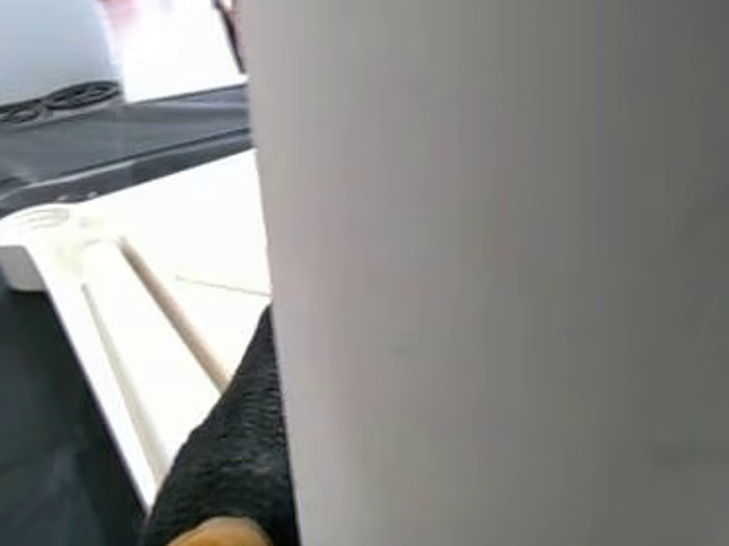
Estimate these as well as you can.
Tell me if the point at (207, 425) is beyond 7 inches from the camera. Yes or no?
no
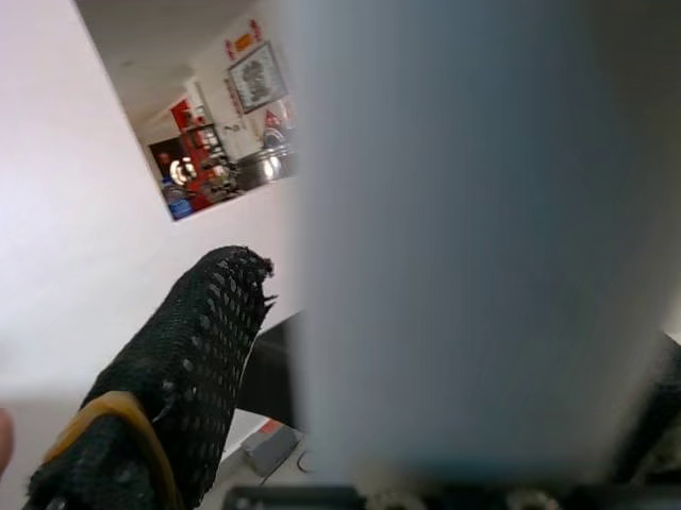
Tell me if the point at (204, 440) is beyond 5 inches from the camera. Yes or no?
no
